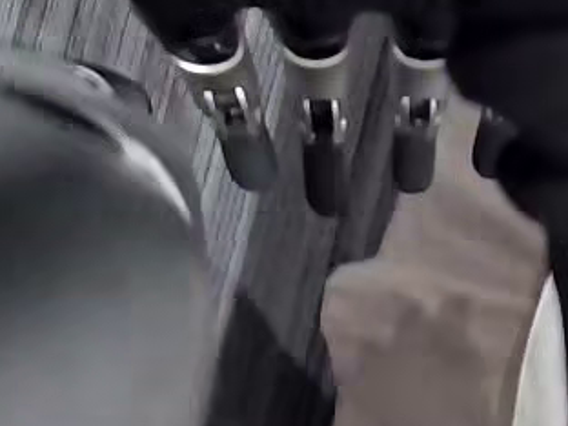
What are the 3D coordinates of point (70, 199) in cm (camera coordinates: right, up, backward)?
(-3.2, 0.2, -9.3)

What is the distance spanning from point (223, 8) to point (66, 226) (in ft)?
0.133

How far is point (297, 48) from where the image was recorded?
112 millimetres

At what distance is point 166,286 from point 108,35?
542 millimetres

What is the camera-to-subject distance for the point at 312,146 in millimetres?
157

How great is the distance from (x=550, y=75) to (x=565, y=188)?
1.2 cm

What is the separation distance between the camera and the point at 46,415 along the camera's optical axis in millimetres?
71

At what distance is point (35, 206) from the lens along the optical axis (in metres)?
0.087

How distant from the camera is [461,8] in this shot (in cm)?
6.2

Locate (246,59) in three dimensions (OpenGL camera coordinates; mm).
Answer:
(-7, 33, -131)

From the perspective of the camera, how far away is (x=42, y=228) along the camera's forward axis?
0.279 feet

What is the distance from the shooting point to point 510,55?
55mm

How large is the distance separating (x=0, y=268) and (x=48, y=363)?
0.045 ft

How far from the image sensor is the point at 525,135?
0.190 feet

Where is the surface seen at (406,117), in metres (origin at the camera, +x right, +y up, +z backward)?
(0.034, 0.027, -0.154)

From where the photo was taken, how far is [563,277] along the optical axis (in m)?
0.061
